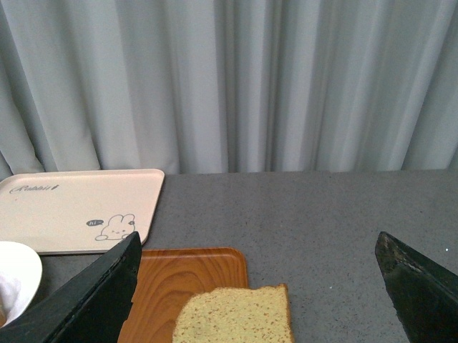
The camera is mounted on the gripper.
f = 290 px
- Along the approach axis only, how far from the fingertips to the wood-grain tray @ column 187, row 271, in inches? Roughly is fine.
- 9 in.
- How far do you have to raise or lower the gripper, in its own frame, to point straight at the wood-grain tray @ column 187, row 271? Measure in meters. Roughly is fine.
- Down: 0.29 m.
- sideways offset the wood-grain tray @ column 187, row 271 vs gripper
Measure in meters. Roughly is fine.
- Left: 0.07 m.
